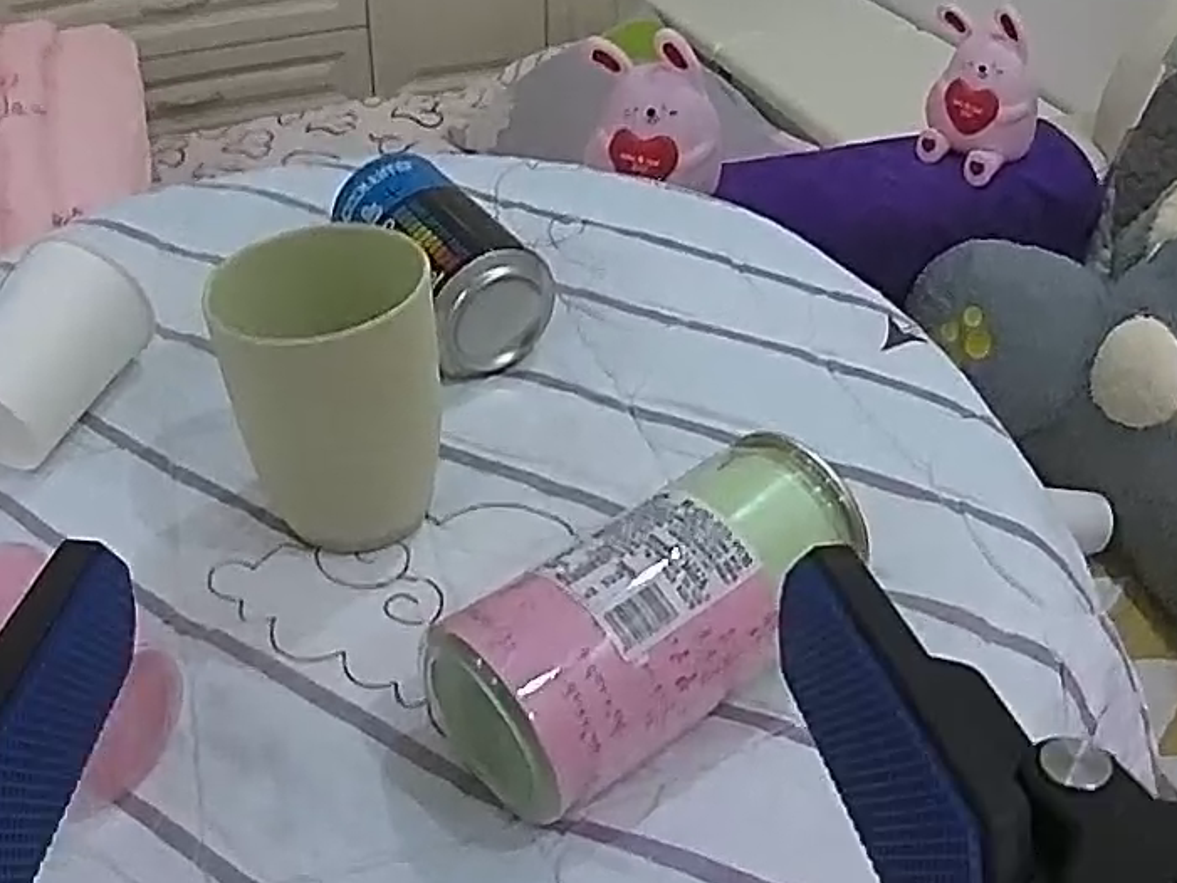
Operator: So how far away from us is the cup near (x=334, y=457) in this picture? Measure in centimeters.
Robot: ~34.8 cm
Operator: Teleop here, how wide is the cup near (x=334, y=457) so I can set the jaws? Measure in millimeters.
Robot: ~71 mm
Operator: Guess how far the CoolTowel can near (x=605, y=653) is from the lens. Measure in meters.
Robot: ~0.262 m
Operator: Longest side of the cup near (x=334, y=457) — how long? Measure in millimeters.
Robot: ~119 mm
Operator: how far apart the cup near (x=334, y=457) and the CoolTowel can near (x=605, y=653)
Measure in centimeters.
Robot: ~12.4 cm
